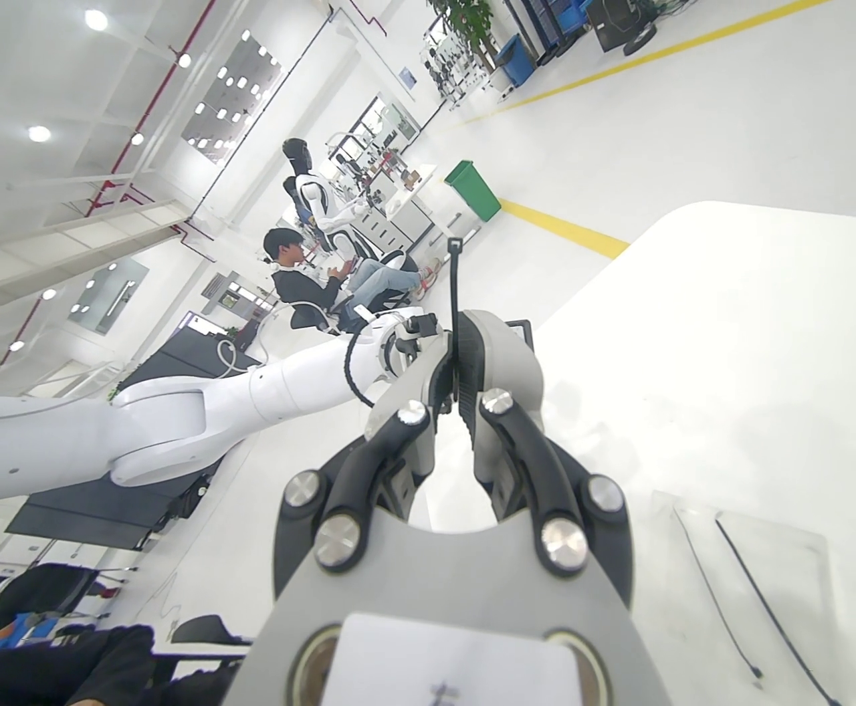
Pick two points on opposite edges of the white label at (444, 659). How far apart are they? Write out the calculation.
Actual span ≈ 3.6 cm
Edges: (334, 659), (574, 659)
Apparent span = 574 - 334 = 240 px
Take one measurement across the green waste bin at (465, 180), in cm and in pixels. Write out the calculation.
Actual span ≈ 49.0 cm
Edges: (454, 168), (497, 212)
Apparent span = √((497 - 454)² + (212 - 168)²) = 62 px
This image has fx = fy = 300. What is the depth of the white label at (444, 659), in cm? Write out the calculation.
Depth = focal length × actual span / apparent span = 300 × 3.6 / 240 = 4.5 cm
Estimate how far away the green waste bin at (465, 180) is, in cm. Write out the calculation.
Depth = focal length × actual span / apparent span = 300 × 49.0 / 62 = 237.1 cm
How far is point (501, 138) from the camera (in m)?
3.58
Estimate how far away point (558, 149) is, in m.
2.43
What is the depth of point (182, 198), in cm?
555.0
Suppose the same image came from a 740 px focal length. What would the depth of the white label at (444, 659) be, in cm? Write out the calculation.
Depth = focal length × actual span / apparent span = 740 × 3.6 / 240 = 11.1 cm
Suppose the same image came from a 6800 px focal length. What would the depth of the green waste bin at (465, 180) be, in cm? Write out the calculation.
Depth = focal length × actual span / apparent span = 6800 × 49.0 / 62 = 5374.2 cm
